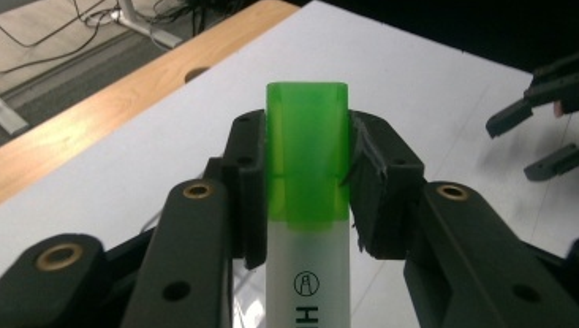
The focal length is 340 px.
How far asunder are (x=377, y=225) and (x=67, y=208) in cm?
31.5

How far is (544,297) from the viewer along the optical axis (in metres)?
0.051

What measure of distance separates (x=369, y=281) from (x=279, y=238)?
0.672ft

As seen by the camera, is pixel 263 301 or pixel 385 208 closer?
pixel 385 208

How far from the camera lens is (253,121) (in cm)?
9.7

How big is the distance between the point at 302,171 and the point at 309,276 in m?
0.026

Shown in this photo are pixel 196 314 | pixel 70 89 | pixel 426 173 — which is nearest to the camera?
pixel 196 314

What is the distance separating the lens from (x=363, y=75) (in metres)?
0.448

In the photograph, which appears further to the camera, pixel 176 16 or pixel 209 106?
pixel 176 16

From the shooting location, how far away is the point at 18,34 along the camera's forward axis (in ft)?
5.480

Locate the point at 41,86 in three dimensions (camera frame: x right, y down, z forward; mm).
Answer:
(-1031, -323, 1409)

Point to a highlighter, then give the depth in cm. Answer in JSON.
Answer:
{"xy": [307, 221], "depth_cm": 8.6}

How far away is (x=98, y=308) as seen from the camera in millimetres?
59

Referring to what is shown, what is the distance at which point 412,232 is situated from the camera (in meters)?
0.078

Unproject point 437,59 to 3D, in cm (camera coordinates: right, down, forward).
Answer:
(20.3, -14.3, 47.7)

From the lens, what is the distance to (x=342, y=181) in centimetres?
8.9

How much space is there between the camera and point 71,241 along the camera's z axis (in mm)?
62

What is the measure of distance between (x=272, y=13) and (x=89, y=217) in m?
0.450
